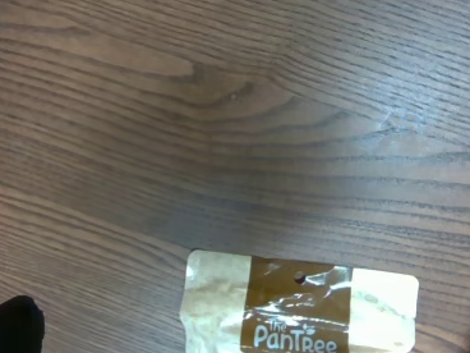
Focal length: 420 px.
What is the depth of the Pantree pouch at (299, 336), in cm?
28.3
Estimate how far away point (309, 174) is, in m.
0.273
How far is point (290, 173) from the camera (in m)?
0.274
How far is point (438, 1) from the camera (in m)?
0.247
